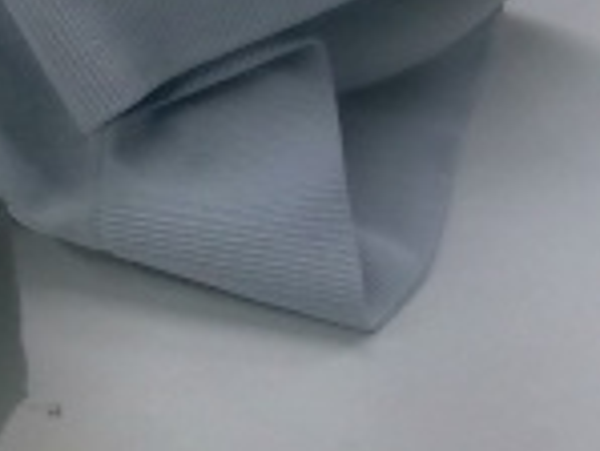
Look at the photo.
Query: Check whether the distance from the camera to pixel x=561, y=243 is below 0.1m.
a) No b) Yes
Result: a
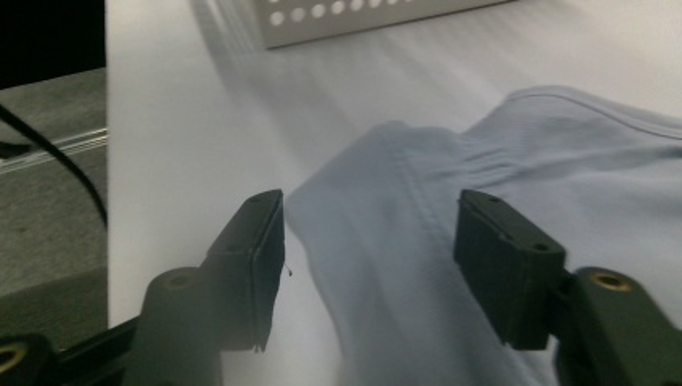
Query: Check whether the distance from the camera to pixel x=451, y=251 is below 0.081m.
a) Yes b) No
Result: b
